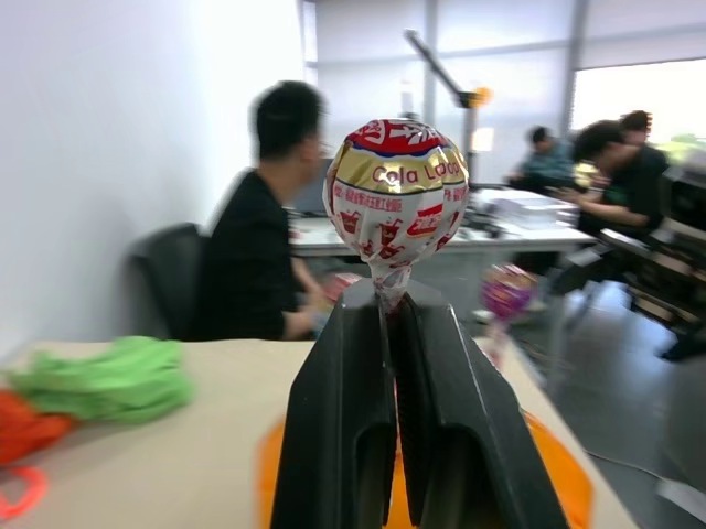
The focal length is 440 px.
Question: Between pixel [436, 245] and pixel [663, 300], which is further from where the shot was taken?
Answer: Pixel [663, 300]

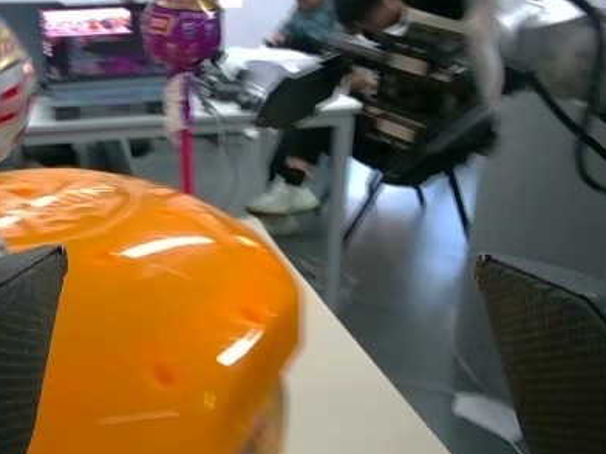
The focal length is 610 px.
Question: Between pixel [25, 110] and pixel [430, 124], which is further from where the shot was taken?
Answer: Pixel [430, 124]

